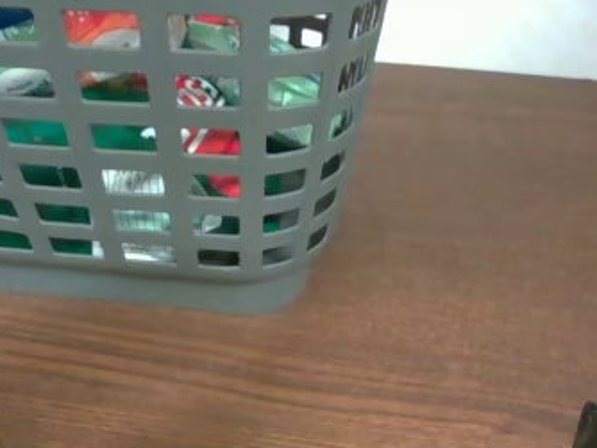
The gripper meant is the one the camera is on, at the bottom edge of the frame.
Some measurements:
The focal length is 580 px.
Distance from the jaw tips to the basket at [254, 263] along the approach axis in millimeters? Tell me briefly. About 173 millimeters along the axis.
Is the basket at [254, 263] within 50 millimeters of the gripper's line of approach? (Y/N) N
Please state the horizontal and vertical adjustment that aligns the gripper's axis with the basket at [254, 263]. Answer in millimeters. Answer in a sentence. Move 16 millimeters left and 64 millimeters down.
